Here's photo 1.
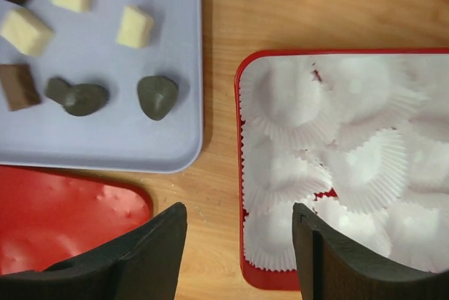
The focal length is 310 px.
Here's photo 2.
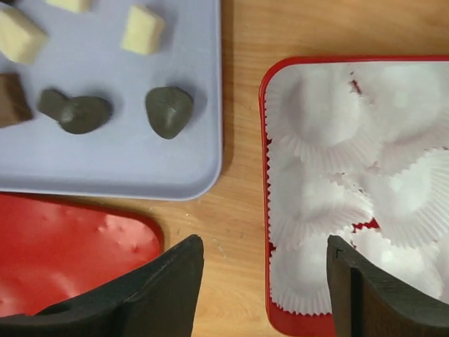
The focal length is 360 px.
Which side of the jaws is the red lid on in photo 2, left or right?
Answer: left
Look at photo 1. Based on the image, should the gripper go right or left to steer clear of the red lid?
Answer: right
